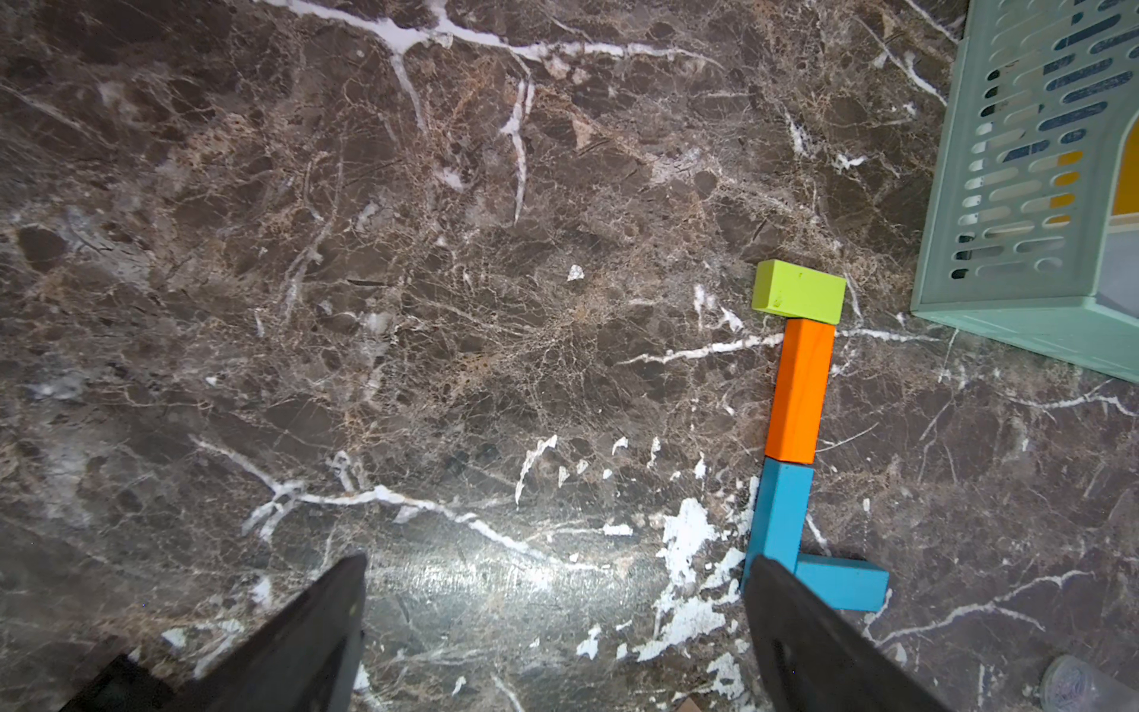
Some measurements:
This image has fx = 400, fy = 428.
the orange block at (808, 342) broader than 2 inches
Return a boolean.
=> false
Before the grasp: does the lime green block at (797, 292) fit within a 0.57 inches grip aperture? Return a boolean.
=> false
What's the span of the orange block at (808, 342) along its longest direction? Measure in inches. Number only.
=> 4
